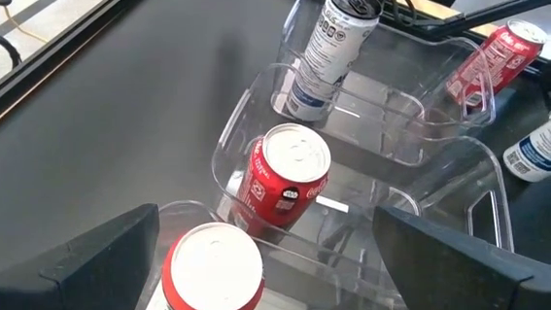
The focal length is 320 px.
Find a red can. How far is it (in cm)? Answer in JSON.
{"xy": [284, 181], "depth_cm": 23.2}
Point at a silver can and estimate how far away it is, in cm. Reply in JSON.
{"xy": [347, 23], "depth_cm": 30.9}
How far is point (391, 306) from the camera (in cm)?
31.7
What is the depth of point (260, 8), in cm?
57.1
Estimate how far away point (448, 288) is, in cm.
7.5
